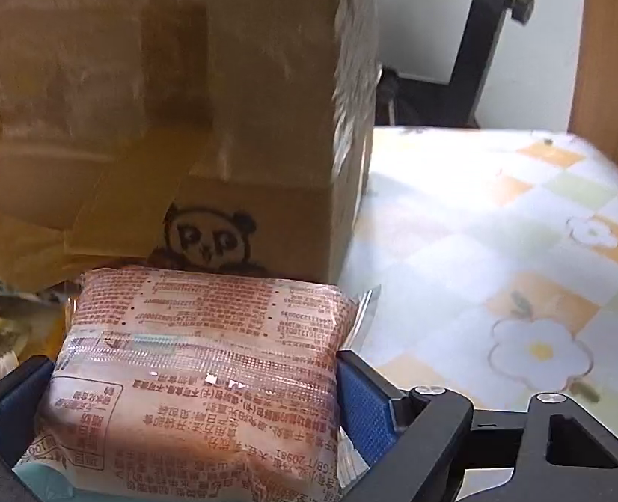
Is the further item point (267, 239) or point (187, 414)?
point (267, 239)

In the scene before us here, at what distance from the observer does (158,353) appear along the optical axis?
122 millimetres

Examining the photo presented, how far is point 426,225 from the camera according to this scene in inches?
14.25

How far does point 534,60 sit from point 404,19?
1.144 feet

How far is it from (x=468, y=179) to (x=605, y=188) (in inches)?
5.01

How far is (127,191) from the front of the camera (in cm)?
20.9

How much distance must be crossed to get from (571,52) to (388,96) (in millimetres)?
438

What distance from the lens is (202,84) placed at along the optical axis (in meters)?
0.20

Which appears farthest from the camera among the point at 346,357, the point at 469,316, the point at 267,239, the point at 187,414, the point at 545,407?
the point at 469,316

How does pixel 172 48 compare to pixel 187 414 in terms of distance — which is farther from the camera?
pixel 172 48

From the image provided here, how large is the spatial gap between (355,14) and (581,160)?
342mm

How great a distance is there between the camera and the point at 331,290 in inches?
5.89

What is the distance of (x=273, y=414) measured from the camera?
114 millimetres

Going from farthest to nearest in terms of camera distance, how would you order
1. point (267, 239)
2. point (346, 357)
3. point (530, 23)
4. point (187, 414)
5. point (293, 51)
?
point (530, 23) → point (267, 239) → point (293, 51) → point (346, 357) → point (187, 414)

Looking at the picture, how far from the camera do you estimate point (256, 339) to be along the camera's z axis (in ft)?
0.43

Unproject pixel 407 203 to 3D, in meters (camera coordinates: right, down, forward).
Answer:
(0.070, -0.032, 0.388)

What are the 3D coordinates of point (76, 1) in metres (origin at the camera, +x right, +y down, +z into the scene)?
(-0.089, -0.100, 0.192)

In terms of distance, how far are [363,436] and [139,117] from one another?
16.1 cm

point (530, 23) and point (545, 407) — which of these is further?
point (530, 23)

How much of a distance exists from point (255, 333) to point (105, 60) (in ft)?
0.46

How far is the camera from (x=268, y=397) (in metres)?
0.12

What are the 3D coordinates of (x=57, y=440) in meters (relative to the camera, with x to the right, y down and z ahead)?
(-0.052, 0.041, 0.106)

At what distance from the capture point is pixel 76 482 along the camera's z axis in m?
0.11
